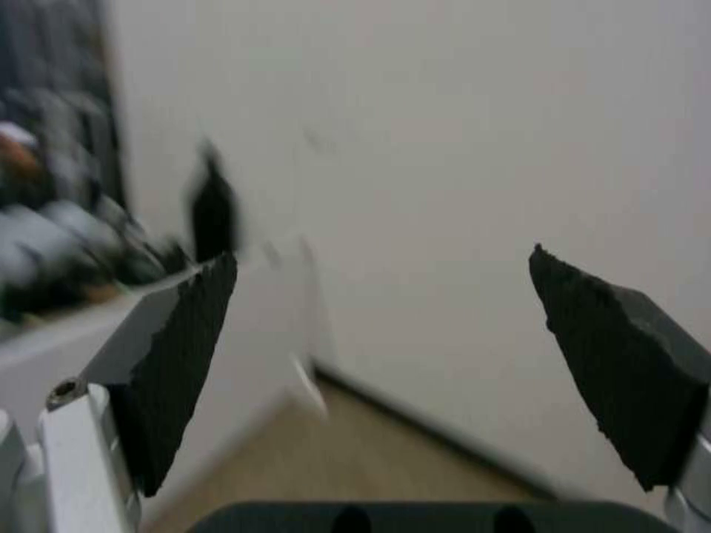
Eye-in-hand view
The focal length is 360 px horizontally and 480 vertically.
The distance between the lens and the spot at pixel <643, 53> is 27 inches.
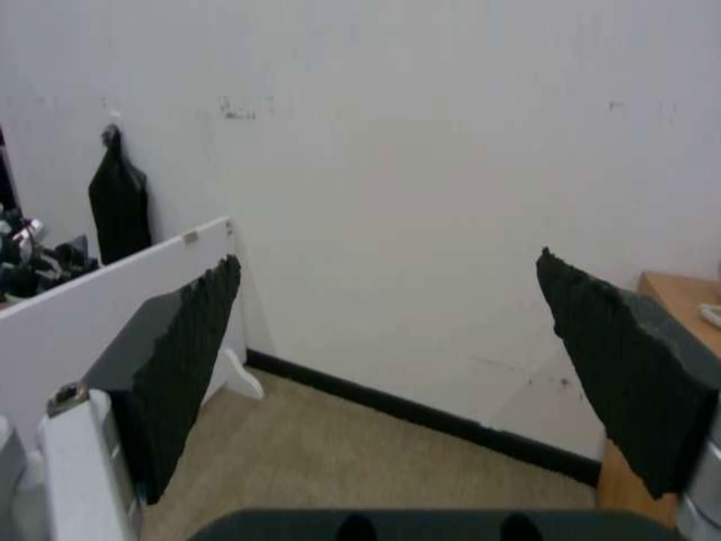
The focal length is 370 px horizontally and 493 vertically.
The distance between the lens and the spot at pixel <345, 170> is 40 inches.
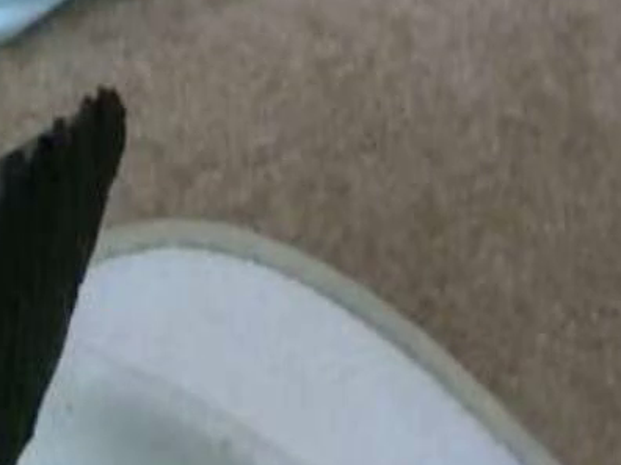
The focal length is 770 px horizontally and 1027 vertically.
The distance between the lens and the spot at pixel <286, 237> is 8 inches.
